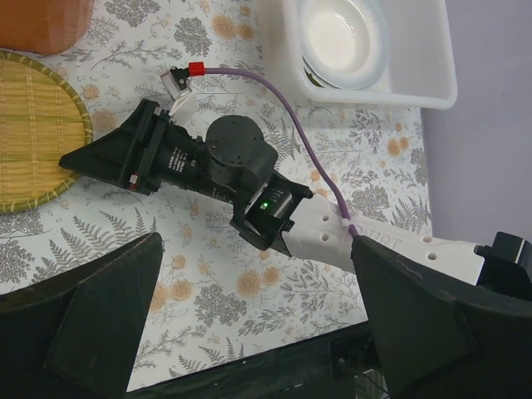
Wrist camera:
**Work out how far left or right the orange tub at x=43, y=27 is from the claw. Answer in a sentence.**
Centering the tool tip on the orange tub calls for a sideways translation of 21.8 cm to the left.

**If we only count the gripper's forward direction, how far is the woven straw-yellow plate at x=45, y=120 from the fingertips? Answer in a sentence.**
Along the tool axis, the woven straw-yellow plate sits beyond the tool tip by 23.4 cm.

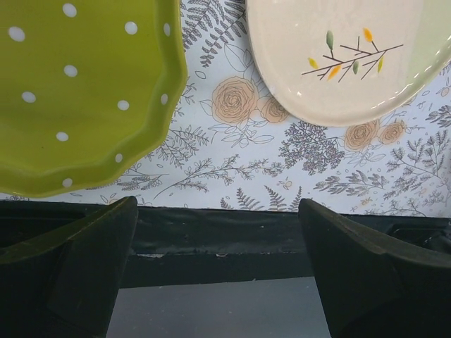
**Work out how far left or right the dotted plate at x=94, y=70 is from the claw. Answer in a sentence.**
Centering the tool tip on the dotted plate at x=94, y=70 calls for a sideways translation of 8.0 cm to the left.

**If we only count the gripper's forward direction, how far is the floral plate at x=340, y=63 from the fingertips? Answer in a sentence.**
Along the tool axis, the floral plate at x=340, y=63 sits beyond the tool tip by 13.5 cm.

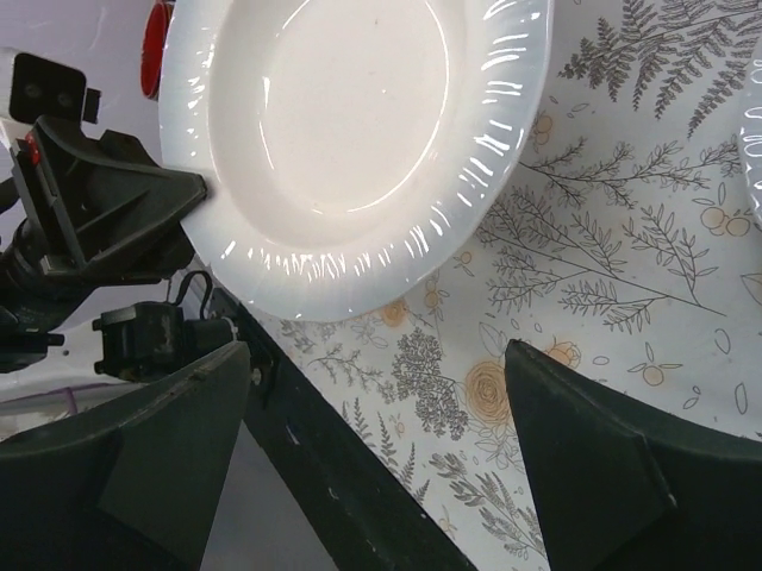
**Work out how far left or right the pale plate at x=353, y=130 is from the claw. Answer in a sentence.**
Centering the tool tip on the pale plate at x=353, y=130 calls for a sideways translation of 1.2 cm to the left.

**If we only count the gripper's forward direction, how far is the pale plate at x=353, y=130 from the fingertips? Answer in a sentence.**
Along the tool axis, the pale plate at x=353, y=130 sits beyond the tool tip by 10.7 cm.

